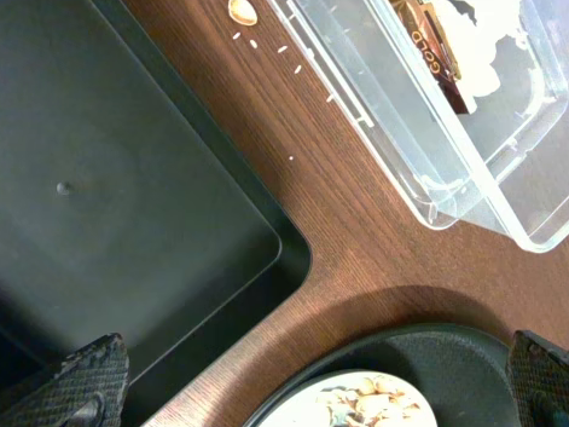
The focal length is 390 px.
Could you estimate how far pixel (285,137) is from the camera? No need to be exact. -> It's roughly 28 centimeters from the lens.
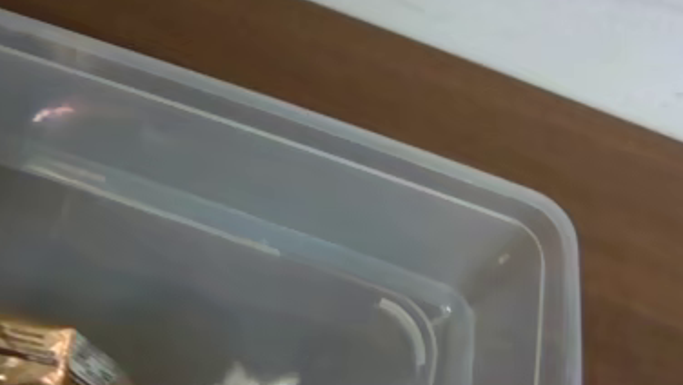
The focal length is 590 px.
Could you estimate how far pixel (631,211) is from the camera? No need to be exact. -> It's roughly 39 centimeters from the lens.
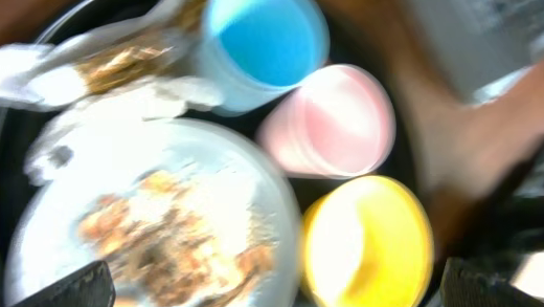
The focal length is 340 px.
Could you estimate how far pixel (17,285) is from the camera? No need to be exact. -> It's roughly 19 centimeters from the lens.
